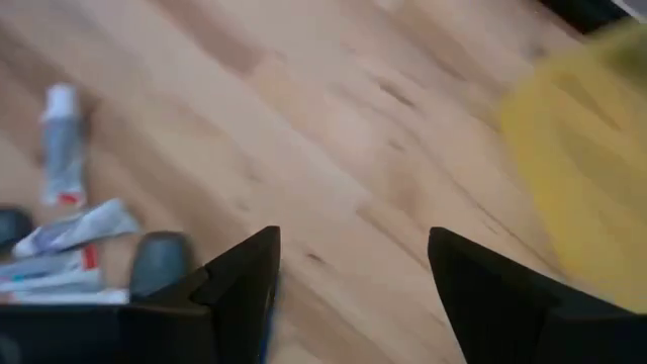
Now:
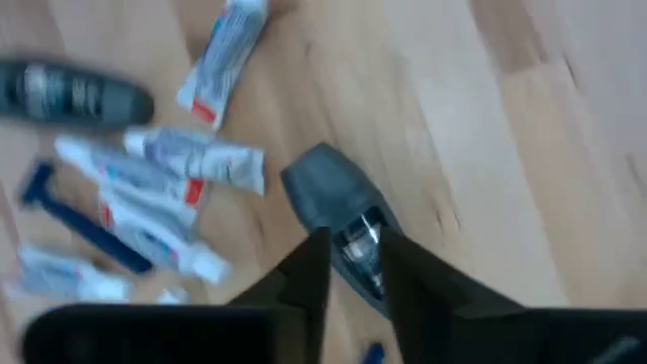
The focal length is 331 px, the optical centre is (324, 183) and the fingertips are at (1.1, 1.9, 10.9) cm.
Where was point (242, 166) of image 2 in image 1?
[110, 216]
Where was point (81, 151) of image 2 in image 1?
out of view
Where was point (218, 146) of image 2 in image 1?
[86, 213]
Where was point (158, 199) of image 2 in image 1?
[63, 278]
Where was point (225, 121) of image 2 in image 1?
[88, 197]
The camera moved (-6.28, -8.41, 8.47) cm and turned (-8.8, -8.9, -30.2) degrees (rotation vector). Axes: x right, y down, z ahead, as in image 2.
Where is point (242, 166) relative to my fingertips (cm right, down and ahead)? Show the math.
In image 1: (110, 216)
Lens distortion: small
Without the rotation = (110, 216) rotated by (8.8, 8.9, 30.2) degrees = (195, 74)
Disparity in y = 74 - 166 = -92 px
Pixels from centre = 74 - 183 = -109 px
Depth = (focal length × move down - pixels from centre × move ahead) / disparity = (331 × (-8.41) - (-109) × 8.47) / (-92) = (-2783.71 - (-923.23)) / (-92) = -1860.48 / (-92) = 20.2 cm
Right of the camera = (x - centre x) × depth / focal length = (242 - 324) × 20.2 / 331 = -5.0 cm
Down from the camera = (y - centre y) × depth / focal length = (166 - 183) × 20.2 / 331 = -1.0 cm
From the fingertips = (right, down, depth) - fingertips = (-5.0, -1.0, 20.2) - (1.1, 1.9, 10.9) = (-6.1, -2.9, 9.3) cm
Between the fingers? no
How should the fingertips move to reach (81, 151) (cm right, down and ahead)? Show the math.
In image 1: out of view, so can't triangulate
Depth ≈ 22.6 cm
Right of the camera ≈ -16.8 cm
Down from the camera ≈ -2.2 cm
From the fingertips = (right, down, depth) - fingertips = (-16.8, -2.2, 22.6) - (1.1, 1.9, 10.9) = (-17.9, -4.1, 11.7) cm
Between the fingers? no
